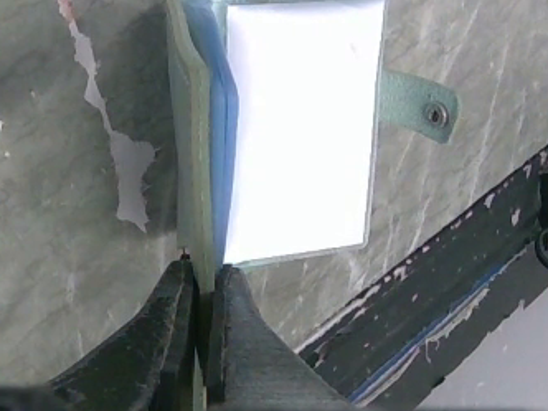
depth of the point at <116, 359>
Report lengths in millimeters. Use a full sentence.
In this image, the depth of the point at <116, 359> is roughly 93 mm.
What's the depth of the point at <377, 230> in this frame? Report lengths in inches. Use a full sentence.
The point at <377, 230> has a depth from the camera of 12.9 in.
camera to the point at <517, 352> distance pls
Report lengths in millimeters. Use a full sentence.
Looking through the camera, the point at <517, 352> is about 501 mm away.
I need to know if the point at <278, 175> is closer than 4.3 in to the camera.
No
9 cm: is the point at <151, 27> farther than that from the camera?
Yes
